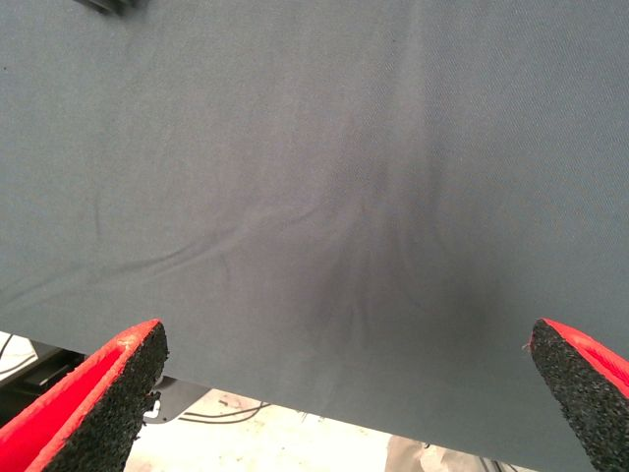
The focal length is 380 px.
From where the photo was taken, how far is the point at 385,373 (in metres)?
0.245

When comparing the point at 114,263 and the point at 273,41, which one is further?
the point at 114,263

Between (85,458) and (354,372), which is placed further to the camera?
(354,372)

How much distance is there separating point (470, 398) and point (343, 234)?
0.143m

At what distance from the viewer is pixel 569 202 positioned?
0.697 ft

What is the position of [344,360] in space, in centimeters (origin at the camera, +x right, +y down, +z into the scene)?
(1.7, 7.5, 24.3)

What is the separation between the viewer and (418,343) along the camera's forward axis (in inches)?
9.41

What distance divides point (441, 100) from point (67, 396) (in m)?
0.197

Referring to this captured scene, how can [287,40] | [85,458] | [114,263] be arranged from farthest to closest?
1. [114,263]
2. [287,40]
3. [85,458]

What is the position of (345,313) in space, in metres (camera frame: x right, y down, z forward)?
(0.017, 0.043, 0.233)

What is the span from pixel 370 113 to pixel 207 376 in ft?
0.623

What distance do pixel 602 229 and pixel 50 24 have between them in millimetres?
314

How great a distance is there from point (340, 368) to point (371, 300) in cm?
5.2

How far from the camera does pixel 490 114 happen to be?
198mm

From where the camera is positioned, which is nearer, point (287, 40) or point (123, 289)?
point (287, 40)

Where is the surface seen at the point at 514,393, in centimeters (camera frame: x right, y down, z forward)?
(13.1, 10.0, 24.9)

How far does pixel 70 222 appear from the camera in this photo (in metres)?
0.213

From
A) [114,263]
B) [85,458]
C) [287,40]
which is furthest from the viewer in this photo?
[114,263]

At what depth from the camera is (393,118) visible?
19.8cm

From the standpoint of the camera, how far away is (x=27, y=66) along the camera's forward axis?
0.616ft

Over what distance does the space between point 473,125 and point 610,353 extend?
149mm

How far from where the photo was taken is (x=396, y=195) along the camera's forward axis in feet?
0.691

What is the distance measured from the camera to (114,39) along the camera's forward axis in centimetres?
18.5
